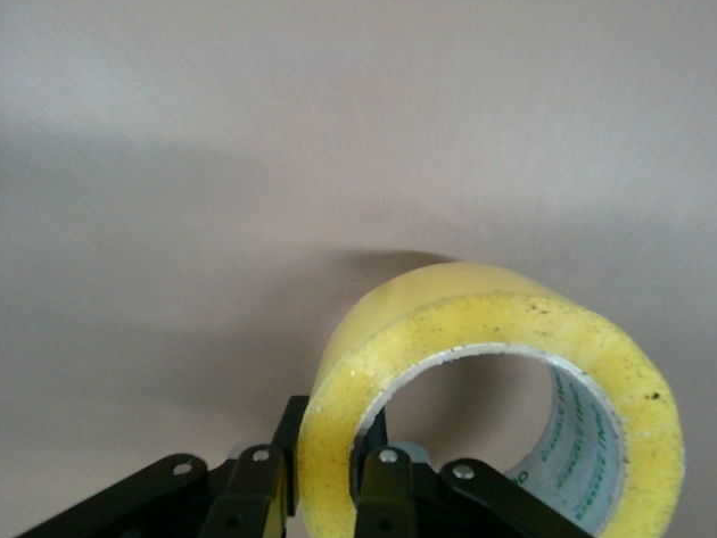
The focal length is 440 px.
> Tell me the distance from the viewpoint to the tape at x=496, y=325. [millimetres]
117 millimetres.
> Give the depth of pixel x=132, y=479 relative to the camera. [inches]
4.2 inches.
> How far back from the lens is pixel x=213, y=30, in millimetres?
166 millimetres.
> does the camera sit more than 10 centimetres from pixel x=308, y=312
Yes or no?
Yes.
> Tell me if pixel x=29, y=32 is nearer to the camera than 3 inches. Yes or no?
No.
